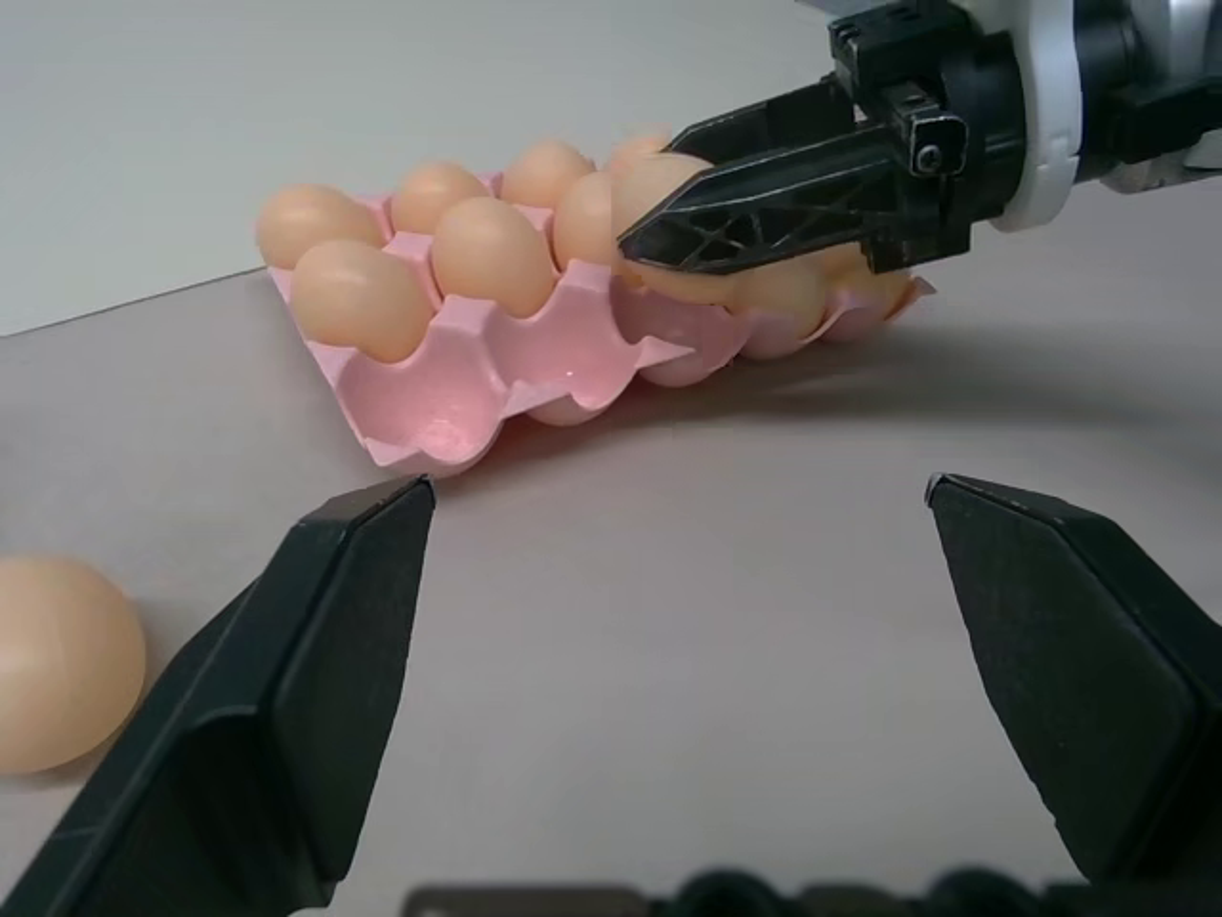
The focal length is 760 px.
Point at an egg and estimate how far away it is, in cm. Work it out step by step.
Pixel: (69, 629)
Edge pixels: (72, 560), (72, 759)
Span in pixels = 759 - 560 = 199 px
Actual span ≈ 4.3 cm
Distance = focal length × actual span / span in pixels = 760 × 4.3 / 199 = 16.4 cm
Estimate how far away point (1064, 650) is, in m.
0.075
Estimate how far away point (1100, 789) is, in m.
0.070
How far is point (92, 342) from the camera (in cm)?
26.8
